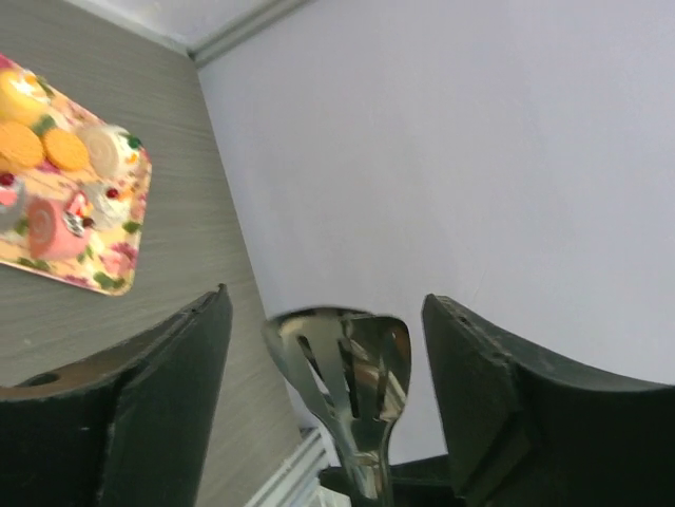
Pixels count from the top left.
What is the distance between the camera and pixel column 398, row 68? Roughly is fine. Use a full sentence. Pixel column 398, row 68 has a depth from the camera of 64 cm.
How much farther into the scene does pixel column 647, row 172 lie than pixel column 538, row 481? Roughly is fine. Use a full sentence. How much farther pixel column 647, row 172 is than pixel column 538, row 481 from the camera: 46 cm.
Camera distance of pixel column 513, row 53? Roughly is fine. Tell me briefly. Pixel column 513, row 53 is at a depth of 57 cm.
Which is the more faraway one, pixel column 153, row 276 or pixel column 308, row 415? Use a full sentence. Of the pair pixel column 153, row 276 and pixel column 308, row 415, the one farther out is pixel column 308, row 415.
